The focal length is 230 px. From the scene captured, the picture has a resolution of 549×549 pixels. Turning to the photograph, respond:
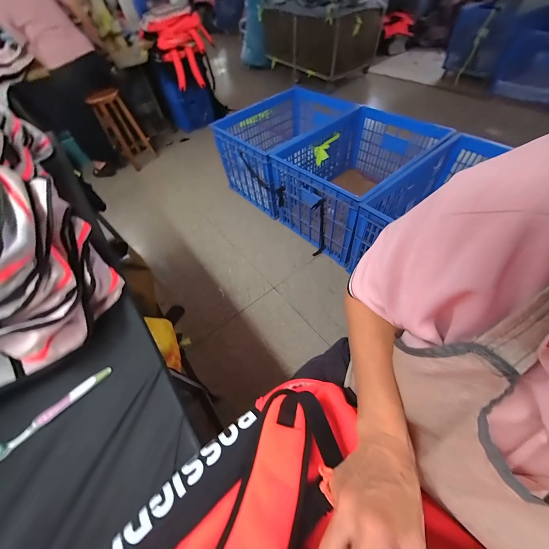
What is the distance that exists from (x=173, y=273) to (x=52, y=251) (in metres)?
1.256

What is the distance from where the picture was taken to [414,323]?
0.199 m

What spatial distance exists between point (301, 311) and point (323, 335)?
168mm

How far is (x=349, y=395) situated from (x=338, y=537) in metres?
0.172

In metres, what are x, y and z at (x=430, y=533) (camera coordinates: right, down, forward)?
(0.175, 0.290, 0.261)

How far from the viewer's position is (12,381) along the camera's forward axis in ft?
1.244

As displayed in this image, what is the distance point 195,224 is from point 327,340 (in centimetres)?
126.1

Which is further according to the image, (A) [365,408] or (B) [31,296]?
(B) [31,296]

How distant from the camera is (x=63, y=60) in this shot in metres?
1.645

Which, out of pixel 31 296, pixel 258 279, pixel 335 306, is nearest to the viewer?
pixel 31 296

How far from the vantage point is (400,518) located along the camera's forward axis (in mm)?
197

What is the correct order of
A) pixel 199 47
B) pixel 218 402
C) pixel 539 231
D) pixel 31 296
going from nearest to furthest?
pixel 539 231 → pixel 31 296 → pixel 218 402 → pixel 199 47

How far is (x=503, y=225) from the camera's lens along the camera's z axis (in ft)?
0.473

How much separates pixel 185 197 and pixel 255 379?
70.30 inches

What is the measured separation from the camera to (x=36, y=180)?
1.700 feet

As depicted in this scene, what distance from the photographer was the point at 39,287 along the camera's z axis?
37.2cm

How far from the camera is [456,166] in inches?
50.66

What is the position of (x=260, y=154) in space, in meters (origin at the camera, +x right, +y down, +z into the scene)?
(-0.077, -0.684, 1.323)

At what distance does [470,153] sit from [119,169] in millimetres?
2688

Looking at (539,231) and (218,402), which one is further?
(218,402)

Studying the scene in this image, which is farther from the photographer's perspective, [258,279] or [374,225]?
[258,279]

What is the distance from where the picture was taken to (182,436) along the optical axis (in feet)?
1.125

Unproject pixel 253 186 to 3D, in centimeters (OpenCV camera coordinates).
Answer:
(-14.4, -62.1, 163.6)
